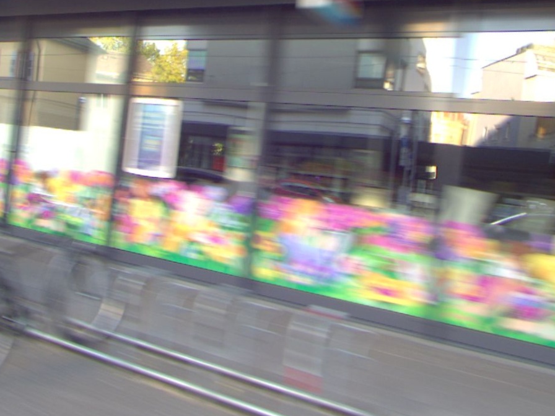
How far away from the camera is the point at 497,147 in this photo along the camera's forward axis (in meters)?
18.1

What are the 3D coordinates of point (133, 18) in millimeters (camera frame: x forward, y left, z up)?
(7714, 1863, 2356)

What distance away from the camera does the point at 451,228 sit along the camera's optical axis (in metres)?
5.91

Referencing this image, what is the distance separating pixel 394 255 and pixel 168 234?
2.84 meters

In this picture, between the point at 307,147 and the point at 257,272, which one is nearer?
the point at 257,272

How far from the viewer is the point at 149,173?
771cm

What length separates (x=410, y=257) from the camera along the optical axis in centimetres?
611

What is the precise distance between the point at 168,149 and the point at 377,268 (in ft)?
9.89

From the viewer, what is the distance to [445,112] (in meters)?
5.95

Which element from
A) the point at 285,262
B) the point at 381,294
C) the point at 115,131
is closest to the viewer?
the point at 381,294

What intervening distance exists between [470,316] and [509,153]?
1528 centimetres

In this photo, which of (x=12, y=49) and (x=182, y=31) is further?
(x=12, y=49)

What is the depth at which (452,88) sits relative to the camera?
5.90m

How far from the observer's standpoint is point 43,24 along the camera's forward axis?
861cm

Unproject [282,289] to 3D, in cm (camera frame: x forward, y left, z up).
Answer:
(671, -5, -85)

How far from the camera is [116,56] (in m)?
8.07

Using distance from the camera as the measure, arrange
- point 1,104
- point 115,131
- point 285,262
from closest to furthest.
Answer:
1. point 285,262
2. point 115,131
3. point 1,104

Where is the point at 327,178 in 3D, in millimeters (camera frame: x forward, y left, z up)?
(12046, -976, 559)

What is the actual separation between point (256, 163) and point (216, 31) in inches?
65.9

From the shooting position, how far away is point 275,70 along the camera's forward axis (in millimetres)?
6854

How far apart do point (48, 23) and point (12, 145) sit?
183 cm

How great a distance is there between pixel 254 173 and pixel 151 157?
166 cm

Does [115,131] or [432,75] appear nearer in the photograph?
[432,75]
